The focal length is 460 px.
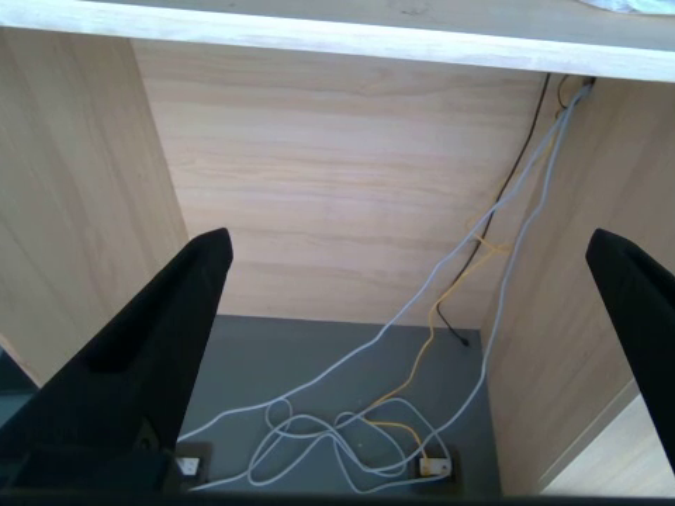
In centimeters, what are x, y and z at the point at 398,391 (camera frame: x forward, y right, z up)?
(113.5, 15.3, -33.8)

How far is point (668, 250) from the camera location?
1.676 feet

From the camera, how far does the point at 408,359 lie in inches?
46.83

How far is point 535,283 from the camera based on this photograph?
2.892 feet

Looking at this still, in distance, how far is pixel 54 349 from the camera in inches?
26.48

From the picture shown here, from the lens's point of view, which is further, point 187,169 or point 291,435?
point 291,435

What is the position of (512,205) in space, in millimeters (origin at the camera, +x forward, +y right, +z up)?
(937, 360, 95)

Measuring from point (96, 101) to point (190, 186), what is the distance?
0.290 meters

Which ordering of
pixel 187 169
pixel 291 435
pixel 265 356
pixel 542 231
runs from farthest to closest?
pixel 265 356 → pixel 291 435 → pixel 187 169 → pixel 542 231

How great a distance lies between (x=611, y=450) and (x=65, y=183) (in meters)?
0.855

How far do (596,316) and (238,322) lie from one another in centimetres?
88.9

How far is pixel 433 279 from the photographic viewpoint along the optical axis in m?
1.123

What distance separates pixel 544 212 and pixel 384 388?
56.8 cm

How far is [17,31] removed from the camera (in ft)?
1.906

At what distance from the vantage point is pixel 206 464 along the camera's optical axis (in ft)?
3.430

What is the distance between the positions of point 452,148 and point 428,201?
13.4cm

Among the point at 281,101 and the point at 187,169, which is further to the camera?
the point at 187,169

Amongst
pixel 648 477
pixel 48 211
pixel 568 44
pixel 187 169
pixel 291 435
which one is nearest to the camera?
pixel 568 44

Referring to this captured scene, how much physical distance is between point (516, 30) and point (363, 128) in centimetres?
60.8

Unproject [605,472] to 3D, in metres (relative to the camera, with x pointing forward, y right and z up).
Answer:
(0.717, 0.432, -0.354)

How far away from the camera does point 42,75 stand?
2.034 feet

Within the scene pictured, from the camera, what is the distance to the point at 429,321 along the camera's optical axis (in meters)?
1.236

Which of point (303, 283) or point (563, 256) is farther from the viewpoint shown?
point (303, 283)
